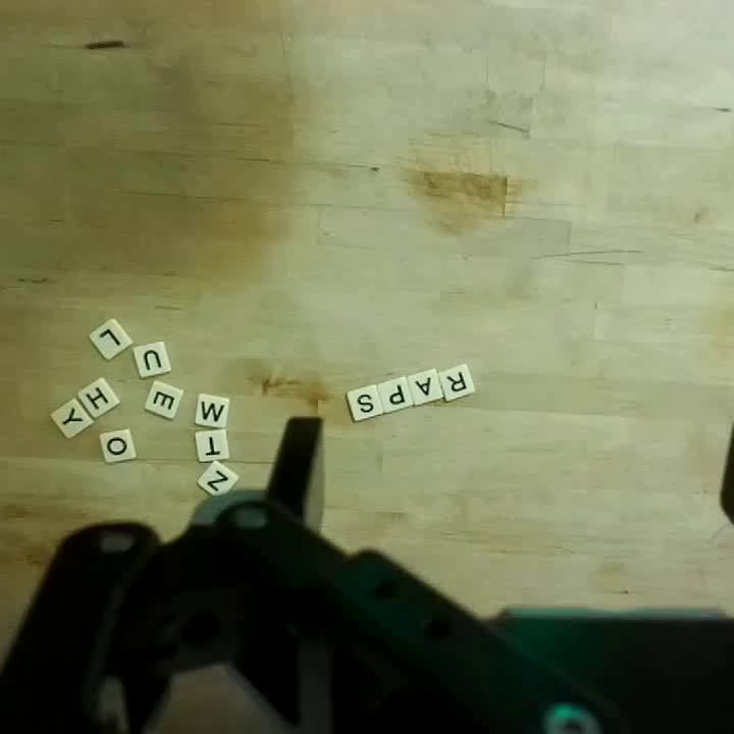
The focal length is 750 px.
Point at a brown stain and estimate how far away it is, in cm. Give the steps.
Position in the image: (463, 197)
Endpoints: (460, 231), (462, 171)
Apparent size = √((462 - 460)² + (231 - 171)²) = 60 px
Physical size ≈ 3.4 cm
Distance from the camera = focal length × physical size / apparent size = 750 × 3.4 / 60 = 42.5 cm
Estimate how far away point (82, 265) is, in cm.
44.0
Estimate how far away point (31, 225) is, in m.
0.436
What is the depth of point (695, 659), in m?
0.088
